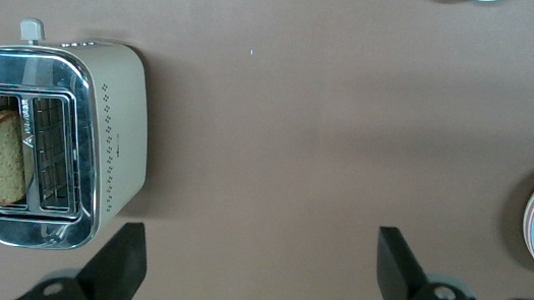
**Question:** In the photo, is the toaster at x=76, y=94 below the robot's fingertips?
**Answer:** No.

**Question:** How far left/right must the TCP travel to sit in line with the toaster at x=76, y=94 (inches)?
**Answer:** 9.0 inches left.

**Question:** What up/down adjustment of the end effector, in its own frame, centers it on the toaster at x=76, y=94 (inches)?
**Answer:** 1.7 inches up.

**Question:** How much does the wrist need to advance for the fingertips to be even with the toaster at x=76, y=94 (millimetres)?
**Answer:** 286 millimetres.

